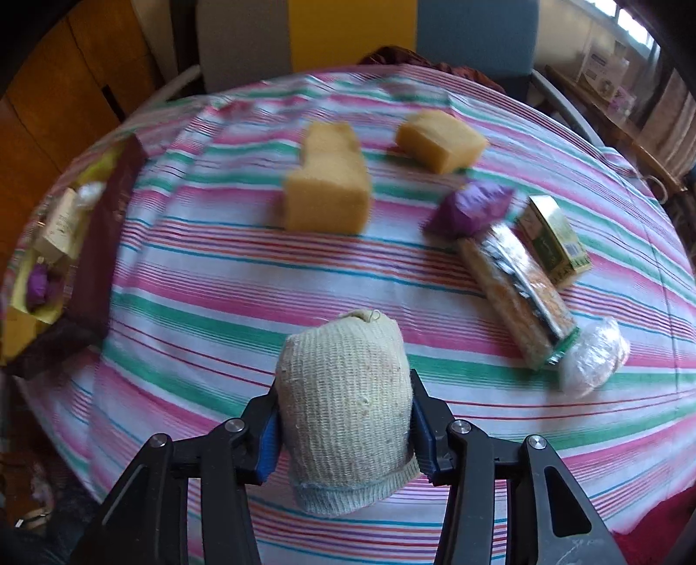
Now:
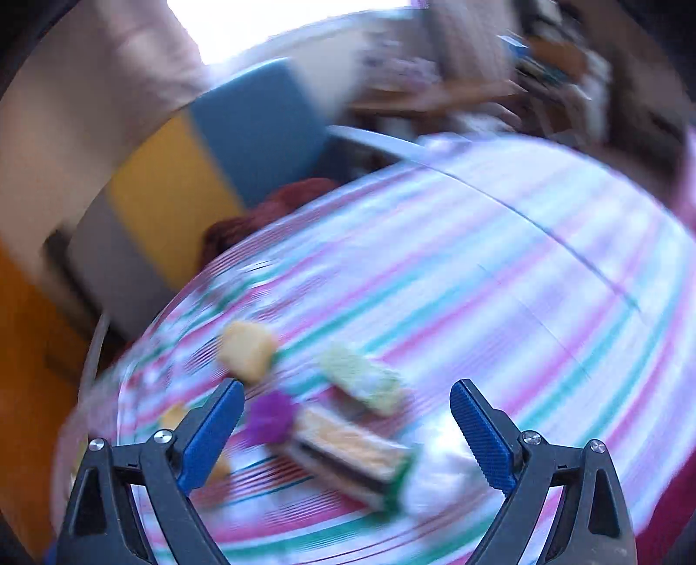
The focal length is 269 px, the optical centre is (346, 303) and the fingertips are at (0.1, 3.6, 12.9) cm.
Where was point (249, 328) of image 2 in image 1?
[464, 127]
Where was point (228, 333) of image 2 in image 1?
[431, 115]
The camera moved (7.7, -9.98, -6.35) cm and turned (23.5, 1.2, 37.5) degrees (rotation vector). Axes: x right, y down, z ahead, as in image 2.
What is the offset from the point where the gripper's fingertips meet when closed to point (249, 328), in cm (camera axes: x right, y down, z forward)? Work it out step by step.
In image 1: (464, 127)
Lens distortion: too large to triangulate
Depth by eye: about 26.5 cm
Right of the camera: about -10.1 cm
Down from the camera: about 2.6 cm
Offset = (right, down, depth) - fingertips = (-10.1, 2.6, 26.5) - (0.1, 3.6, 12.9) = (-10.2, -1.0, 13.6) cm
Between the fingers? no
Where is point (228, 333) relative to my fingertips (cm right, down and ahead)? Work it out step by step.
In image 1: (431, 115)
Lens distortion: too large to triangulate
Depth by eye: about 27.3 cm
Right of the camera: about -13.0 cm
Down from the camera: about 3.2 cm
Offset = (right, down, depth) - fingertips = (-13.0, 3.2, 27.3) - (0.1, 3.6, 12.9) = (-13.1, -0.4, 14.4) cm
Between the fingers? no
